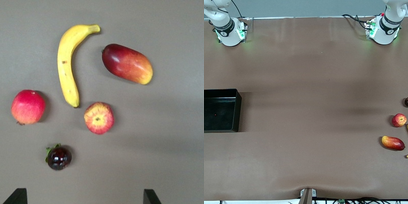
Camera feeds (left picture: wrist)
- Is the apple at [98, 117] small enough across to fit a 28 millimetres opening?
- no
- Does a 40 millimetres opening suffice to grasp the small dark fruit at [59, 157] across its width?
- no
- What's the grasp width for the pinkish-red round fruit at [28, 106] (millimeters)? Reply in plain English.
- For the pinkish-red round fruit at [28, 106], the width is 75 millimetres.
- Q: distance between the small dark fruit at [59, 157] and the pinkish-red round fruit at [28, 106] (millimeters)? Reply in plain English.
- The small dark fruit at [59, 157] and the pinkish-red round fruit at [28, 106] are 139 millimetres apart.
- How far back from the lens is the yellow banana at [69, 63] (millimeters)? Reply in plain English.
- The picture puts the yellow banana at [69, 63] at a depth of 441 millimetres.
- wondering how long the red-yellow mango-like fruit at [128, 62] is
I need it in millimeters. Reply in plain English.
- Along its longest axis, the red-yellow mango-like fruit at [128, 62] measures 117 millimetres.
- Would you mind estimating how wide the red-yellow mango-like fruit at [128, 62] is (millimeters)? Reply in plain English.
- The true width of the red-yellow mango-like fruit at [128, 62] is 63 millimetres.
